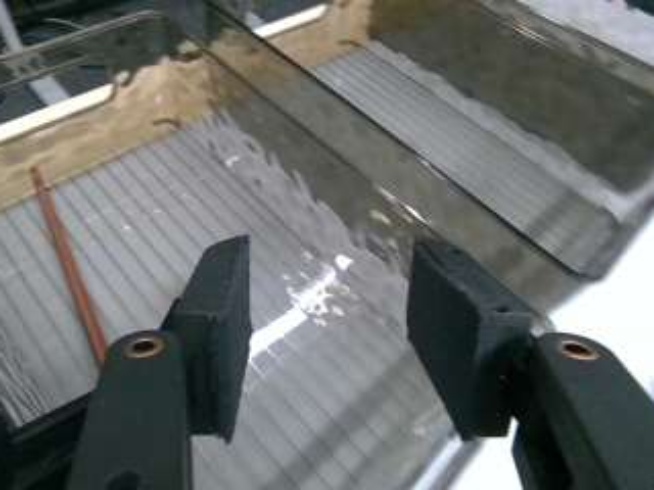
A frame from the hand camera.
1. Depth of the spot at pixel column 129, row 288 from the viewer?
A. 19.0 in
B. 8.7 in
B
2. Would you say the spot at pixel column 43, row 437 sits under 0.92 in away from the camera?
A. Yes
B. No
B
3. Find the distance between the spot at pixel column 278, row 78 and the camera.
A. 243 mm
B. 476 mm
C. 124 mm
A
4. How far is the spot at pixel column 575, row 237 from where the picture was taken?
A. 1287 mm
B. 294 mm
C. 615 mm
B
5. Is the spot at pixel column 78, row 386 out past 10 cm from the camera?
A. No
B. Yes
B
